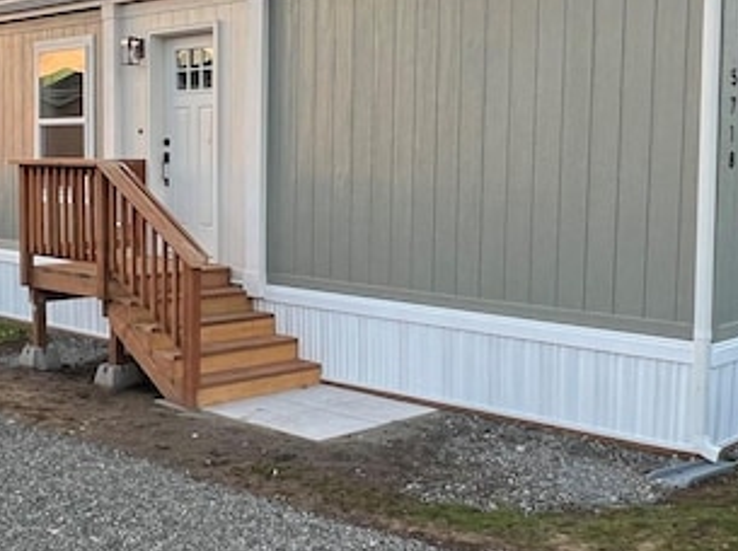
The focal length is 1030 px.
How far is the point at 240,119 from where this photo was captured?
301 inches

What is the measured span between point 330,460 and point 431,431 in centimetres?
84

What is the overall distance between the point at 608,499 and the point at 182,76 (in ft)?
16.6

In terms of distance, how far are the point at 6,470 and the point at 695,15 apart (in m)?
4.15

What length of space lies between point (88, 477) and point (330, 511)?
1.25 meters

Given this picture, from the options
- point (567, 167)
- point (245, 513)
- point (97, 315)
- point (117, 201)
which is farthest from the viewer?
point (97, 315)

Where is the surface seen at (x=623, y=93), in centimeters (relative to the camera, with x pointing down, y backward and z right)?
(-99, -560, 137)

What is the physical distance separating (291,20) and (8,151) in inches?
155

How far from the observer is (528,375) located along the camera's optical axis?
6.09 m

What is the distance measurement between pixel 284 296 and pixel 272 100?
4.65ft

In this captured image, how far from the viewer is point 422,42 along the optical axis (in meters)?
6.47

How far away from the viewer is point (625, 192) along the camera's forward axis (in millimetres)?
5633

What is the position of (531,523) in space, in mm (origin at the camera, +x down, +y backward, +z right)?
(1044, -4407, 681)

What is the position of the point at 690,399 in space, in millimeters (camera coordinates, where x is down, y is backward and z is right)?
(646, -5454, 1673)

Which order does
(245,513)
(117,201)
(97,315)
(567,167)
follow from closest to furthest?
(245,513) → (567,167) → (117,201) → (97,315)

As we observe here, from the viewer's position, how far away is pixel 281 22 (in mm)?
7257

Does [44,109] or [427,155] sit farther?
[44,109]

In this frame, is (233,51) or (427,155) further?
(233,51)

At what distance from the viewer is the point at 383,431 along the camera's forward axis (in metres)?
5.94

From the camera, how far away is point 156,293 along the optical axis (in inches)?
264

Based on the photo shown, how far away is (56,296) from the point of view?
24.9ft

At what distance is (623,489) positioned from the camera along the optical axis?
497 centimetres

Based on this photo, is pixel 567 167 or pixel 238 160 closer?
pixel 567 167
